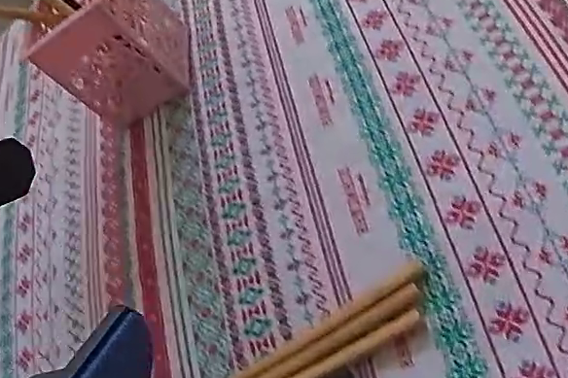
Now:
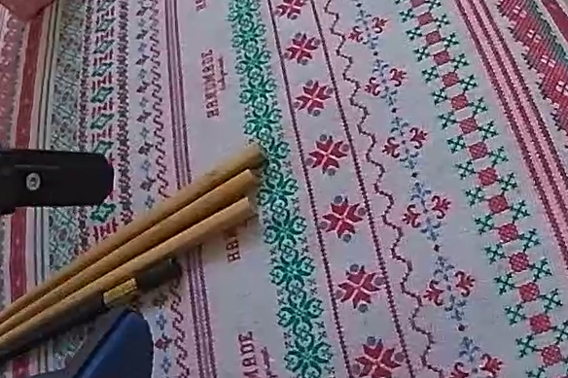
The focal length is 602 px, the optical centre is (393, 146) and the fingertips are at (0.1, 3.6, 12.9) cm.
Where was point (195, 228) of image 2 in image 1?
[366, 341]
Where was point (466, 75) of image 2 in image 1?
out of view
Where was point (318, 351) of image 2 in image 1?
out of view
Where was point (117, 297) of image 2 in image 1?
out of view
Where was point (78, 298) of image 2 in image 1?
out of view
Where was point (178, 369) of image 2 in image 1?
out of view
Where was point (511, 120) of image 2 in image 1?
out of view
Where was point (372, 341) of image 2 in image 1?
out of view
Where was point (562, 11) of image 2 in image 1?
out of view
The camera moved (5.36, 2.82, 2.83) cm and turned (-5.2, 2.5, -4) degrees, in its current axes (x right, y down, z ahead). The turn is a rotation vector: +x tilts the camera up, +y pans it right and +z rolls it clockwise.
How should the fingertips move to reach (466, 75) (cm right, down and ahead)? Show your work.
In image 1: out of view, so can't triangulate
Estimated depth ≈ 23.6 cm
Right of the camera = (x - centre x) * depth / focal length = (466 - 393) * 23.6 / 602 = 2.9 cm
Down from the camera = (y - centre y) * depth / focal length = (75 - 146) * 23.6 / 602 = -2.8 cm
Offset = (right, down, depth) - fingertips = (2.9, -2.8, 23.6) - (0.1, 3.6, 12.9) = (2.8, -6.4, 10.7) cm
If I closed now, would that point be between the fingertips? no
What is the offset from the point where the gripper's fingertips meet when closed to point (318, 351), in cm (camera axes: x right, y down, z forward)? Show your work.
In image 1: out of view, so can't triangulate
Estimated depth ≈ 20.6 cm
Right of the camera ≈ -2.7 cm
Down from the camera ≈ 7.4 cm
Offset = (right, down, depth) - fingertips = (-2.7, 7.4, 20.6) - (0.1, 3.6, 12.9) = (-2.8, 3.8, 7.7) cm
If I closed now, would that point be between the fingertips? no
